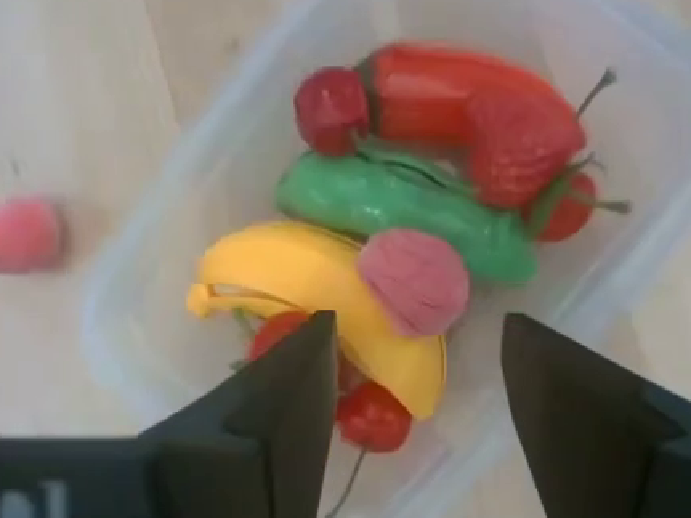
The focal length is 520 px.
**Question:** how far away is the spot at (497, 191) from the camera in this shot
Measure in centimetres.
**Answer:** 14.7 centimeters.

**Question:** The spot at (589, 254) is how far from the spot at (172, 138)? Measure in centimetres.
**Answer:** 16.4 centimeters.

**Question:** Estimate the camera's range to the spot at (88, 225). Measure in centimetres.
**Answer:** 21.2 centimeters.

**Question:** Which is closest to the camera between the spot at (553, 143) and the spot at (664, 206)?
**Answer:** The spot at (553, 143).

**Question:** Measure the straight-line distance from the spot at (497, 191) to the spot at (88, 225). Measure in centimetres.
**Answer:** 16.1 centimeters.

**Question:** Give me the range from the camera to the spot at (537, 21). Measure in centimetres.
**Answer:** 18.4 centimeters.

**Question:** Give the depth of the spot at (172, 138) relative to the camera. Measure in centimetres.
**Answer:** 20.7 centimeters.

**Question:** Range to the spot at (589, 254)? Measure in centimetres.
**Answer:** 18.0 centimeters.

